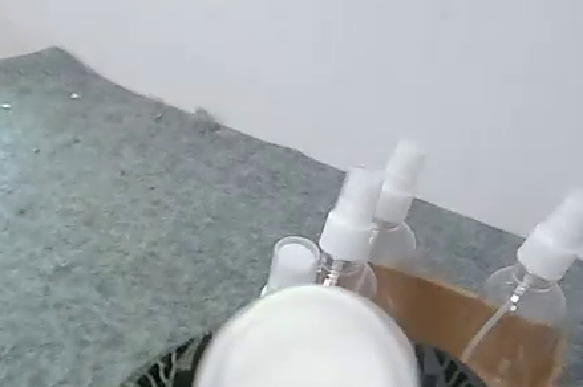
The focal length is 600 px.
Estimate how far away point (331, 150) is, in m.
0.542
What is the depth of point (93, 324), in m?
0.377
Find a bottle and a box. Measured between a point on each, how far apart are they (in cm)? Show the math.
Bottle: at (347, 232), depth ~ 27.0 cm
Box: at (438, 313), depth ~ 36.7 cm
Offset in the image plane ~ 8.1 cm
Depth offset = 36.7 - 27.0 = 9.7 cm
Distance = sqrt(offset in the image plane**2 + depth offset**2) = sqrt(8.1**2 + 9.7**2) = 12.6 cm
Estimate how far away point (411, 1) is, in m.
0.437
